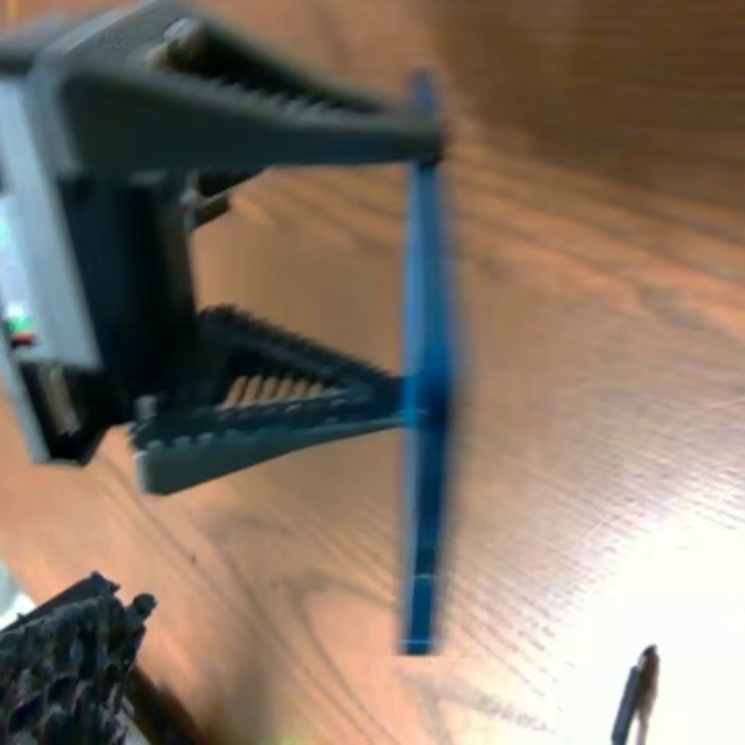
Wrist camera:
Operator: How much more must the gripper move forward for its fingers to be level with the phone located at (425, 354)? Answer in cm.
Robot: 2.2cm
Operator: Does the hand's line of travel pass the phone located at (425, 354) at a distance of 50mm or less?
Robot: yep
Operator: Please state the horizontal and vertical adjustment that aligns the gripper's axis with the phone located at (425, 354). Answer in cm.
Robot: 0.1cm right and 3.1cm up
